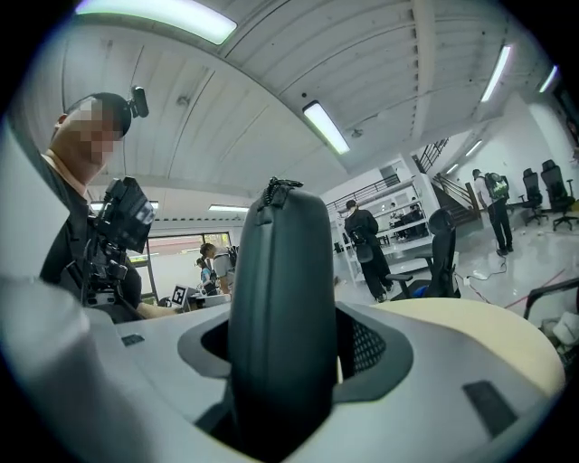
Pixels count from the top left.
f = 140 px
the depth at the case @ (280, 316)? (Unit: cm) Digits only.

6.2

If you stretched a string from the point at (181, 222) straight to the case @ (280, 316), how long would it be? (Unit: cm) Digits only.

448.4

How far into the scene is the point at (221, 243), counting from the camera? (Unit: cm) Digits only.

439.4

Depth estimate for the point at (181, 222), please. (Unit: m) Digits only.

3.262

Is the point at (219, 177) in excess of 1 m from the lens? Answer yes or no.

Yes.

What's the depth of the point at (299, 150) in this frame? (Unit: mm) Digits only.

2236

